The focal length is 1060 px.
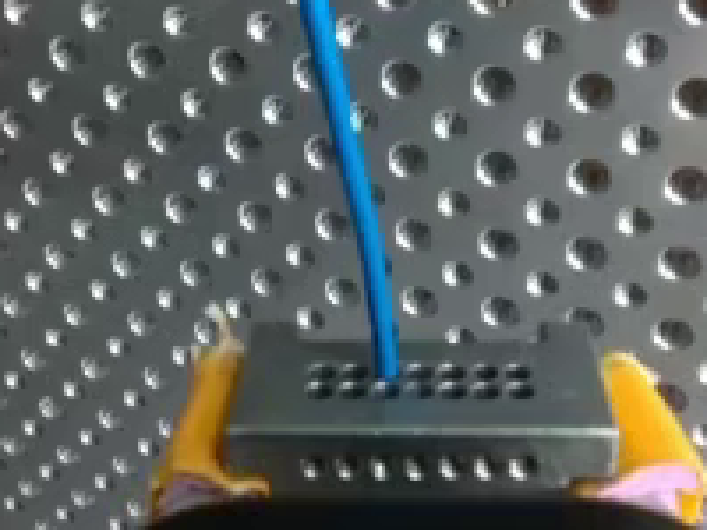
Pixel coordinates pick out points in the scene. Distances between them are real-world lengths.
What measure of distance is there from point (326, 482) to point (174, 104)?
15.4cm

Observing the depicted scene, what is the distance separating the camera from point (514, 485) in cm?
11.0

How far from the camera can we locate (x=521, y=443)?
0.11 meters

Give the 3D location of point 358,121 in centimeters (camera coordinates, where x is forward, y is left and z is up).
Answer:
(23.5, -0.1, 3.2)

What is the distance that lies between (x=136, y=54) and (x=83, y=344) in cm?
10.0

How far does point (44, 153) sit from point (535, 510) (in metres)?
0.21

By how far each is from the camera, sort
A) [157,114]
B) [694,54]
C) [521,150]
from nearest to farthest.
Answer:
1. [694,54]
2. [521,150]
3. [157,114]

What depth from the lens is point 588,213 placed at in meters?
0.23

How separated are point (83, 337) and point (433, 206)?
0.12 meters

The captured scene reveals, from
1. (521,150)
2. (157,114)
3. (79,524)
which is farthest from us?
(79,524)

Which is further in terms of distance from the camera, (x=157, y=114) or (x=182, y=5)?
(x=157, y=114)

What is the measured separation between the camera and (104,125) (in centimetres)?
26.1

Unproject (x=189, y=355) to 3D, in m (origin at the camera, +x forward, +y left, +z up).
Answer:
(0.299, 0.046, -0.025)

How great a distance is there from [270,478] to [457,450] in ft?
0.06

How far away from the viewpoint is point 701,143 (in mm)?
211

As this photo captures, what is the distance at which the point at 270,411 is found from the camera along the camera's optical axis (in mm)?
111

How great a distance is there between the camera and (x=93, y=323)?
0.30 metres

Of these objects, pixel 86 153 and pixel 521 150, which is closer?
pixel 521 150

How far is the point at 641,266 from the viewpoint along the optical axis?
0.23 meters

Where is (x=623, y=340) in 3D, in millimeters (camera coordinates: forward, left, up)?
(248, -63, -18)

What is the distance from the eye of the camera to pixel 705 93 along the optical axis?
20.6 cm

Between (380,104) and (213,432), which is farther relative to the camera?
(380,104)
